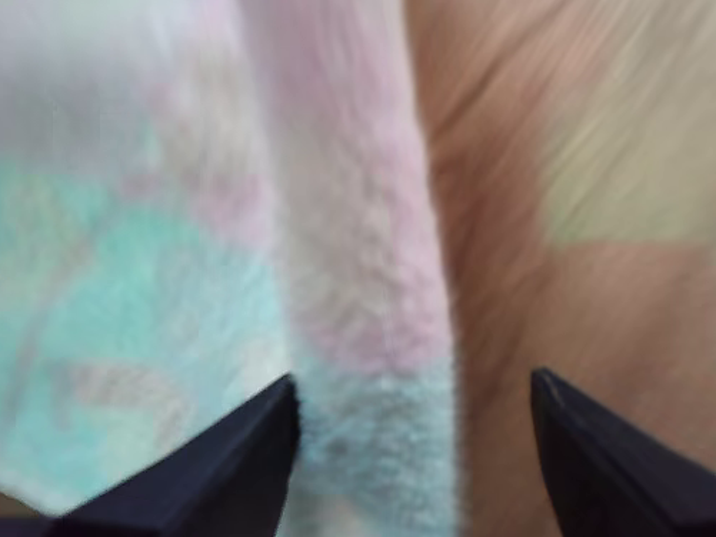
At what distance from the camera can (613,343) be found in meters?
0.142

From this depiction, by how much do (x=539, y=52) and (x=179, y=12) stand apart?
0.086 m

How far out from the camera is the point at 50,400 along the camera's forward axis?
0.176 m

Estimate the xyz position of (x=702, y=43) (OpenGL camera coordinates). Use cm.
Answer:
(7.3, 4.8, -13.4)

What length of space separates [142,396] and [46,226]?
0.050m

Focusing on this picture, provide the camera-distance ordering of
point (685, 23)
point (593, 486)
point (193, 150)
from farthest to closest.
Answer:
point (193, 150) → point (685, 23) → point (593, 486)

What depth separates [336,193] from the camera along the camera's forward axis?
151 millimetres

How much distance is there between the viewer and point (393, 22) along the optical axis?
14.7cm

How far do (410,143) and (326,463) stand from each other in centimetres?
7.4

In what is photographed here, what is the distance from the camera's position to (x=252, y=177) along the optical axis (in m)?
0.157

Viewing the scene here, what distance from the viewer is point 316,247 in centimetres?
15.3

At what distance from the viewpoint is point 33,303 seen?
0.575 ft

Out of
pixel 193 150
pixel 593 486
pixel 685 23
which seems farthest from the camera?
pixel 193 150

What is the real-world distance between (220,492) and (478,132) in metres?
0.094

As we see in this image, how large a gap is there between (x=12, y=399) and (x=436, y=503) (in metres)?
0.115

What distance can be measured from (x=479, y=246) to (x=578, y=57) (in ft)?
0.154

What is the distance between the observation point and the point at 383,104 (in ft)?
0.485

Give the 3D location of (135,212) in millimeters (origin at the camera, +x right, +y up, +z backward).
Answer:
(-56, 14, -165)

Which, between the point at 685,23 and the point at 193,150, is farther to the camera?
the point at 193,150

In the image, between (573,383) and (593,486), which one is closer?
(593,486)

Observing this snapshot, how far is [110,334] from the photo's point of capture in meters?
0.170

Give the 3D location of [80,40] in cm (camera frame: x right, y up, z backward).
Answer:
(-6.9, 5.7, -16.5)

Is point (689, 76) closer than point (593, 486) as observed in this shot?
No
